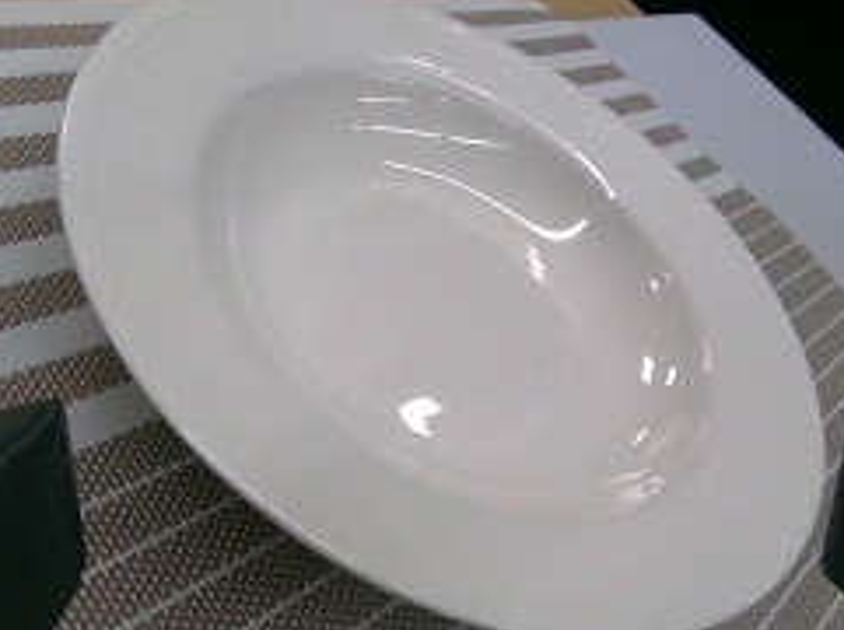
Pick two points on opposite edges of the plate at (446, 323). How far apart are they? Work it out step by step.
Physical size ≈ 19.7 cm
Opposite edges: (81, 77), (795, 552)
Size in the image = √((795 − 81)² + (552 − 77)²) = 858 px
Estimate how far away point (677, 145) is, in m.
0.365
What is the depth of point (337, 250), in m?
0.215
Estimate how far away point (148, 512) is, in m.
0.158
